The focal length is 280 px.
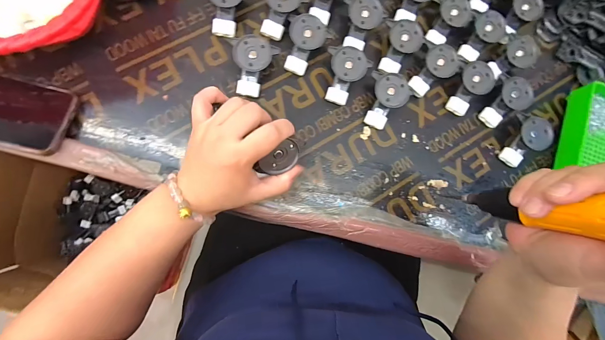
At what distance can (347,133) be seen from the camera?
14.14 inches

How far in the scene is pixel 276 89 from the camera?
352 mm

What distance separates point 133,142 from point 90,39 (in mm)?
134

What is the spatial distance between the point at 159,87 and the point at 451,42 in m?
0.406

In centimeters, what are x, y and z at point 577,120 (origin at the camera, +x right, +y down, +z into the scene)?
(36.7, -6.6, 36.7)

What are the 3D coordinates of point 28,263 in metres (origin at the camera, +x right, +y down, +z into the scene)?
(-0.616, 0.210, 0.620)

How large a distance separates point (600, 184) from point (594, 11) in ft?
1.246

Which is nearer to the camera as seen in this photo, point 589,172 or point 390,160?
point 589,172

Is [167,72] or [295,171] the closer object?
[295,171]

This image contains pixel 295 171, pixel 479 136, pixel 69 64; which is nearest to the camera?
pixel 295 171

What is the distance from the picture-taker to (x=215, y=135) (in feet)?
0.843

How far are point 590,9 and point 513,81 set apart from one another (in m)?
0.171

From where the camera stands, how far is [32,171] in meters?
0.610

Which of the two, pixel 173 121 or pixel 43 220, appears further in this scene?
pixel 43 220

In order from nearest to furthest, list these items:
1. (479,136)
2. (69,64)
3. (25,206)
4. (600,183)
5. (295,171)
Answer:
(600,183) → (295,171) → (69,64) → (479,136) → (25,206)

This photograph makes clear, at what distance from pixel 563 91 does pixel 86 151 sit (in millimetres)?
634

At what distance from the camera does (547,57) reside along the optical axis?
404 mm

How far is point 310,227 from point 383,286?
0.418 ft

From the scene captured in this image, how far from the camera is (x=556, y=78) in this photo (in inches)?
15.84

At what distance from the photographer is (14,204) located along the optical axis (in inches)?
22.90

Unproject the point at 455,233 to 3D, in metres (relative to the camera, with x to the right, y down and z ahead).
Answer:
(0.201, 0.084, 0.363)

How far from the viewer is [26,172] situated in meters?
0.599

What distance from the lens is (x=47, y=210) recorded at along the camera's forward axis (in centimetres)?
65.4
